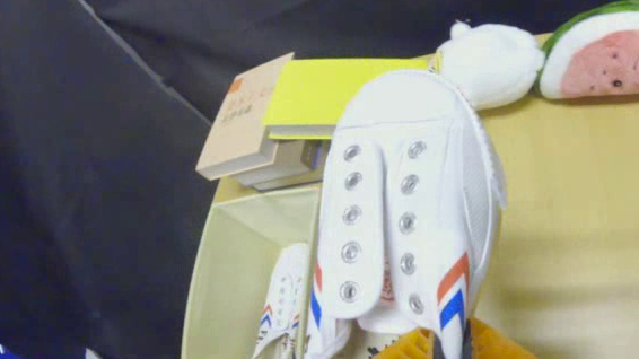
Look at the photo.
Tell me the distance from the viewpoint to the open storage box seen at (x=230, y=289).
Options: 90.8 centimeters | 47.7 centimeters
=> 47.7 centimeters
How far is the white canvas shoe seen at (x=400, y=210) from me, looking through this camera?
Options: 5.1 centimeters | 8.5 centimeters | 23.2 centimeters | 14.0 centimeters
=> 14.0 centimeters
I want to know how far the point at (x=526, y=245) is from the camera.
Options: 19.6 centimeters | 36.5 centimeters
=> 36.5 centimeters
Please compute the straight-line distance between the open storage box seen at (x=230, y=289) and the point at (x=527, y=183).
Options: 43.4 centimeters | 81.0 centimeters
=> 43.4 centimeters
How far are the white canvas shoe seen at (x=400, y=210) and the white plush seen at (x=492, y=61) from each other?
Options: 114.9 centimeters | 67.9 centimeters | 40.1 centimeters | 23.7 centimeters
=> 40.1 centimeters
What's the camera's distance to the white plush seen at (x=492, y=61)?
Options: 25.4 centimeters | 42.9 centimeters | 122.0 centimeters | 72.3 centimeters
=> 42.9 centimeters
